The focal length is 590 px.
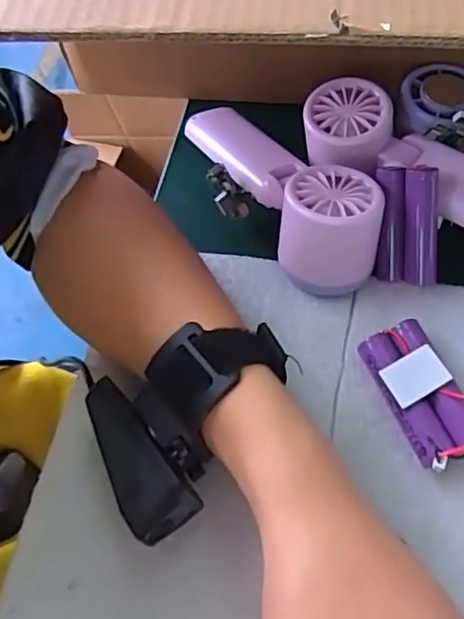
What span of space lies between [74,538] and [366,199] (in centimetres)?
21.3

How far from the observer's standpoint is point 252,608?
284mm

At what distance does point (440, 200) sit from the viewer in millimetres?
324

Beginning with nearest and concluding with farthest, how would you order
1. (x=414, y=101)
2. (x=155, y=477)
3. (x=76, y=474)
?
(x=155, y=477)
(x=76, y=474)
(x=414, y=101)

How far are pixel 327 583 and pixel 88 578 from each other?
12.3 cm

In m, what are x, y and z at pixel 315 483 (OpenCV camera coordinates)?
(0.032, 0.062, 0.231)

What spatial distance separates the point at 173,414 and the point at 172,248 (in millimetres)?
80

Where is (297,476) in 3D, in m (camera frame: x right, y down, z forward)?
(0.025, 0.059, 0.231)

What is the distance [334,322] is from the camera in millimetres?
332

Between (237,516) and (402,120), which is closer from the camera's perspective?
(237,516)

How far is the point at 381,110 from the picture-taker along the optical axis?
0.337 meters

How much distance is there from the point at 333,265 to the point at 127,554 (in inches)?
6.69

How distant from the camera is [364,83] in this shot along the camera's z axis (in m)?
0.345

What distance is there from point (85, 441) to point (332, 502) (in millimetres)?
145

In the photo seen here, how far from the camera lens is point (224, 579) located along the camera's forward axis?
0.288m

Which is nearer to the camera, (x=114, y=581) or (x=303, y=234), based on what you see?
(x=114, y=581)

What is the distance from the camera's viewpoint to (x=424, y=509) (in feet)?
0.955

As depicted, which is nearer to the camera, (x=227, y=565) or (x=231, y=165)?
(x=227, y=565)

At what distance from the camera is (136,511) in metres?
0.270

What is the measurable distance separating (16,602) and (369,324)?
0.676 feet

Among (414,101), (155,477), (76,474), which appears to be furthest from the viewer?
(414,101)

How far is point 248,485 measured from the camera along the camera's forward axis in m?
0.238

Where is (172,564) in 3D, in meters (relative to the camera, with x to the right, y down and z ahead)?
(-0.024, 0.109, 0.292)
